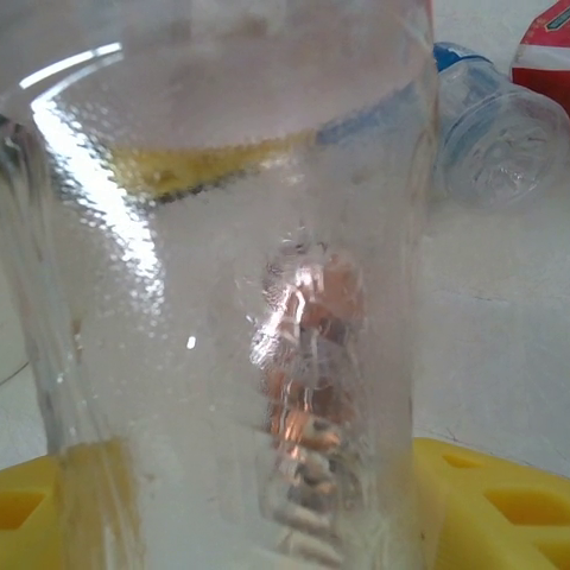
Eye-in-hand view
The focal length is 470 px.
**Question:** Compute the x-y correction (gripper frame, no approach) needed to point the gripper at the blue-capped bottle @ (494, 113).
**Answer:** 11.7 centimetres to the right, 4.8 centimetres up

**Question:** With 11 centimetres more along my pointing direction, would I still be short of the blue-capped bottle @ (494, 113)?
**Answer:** yes

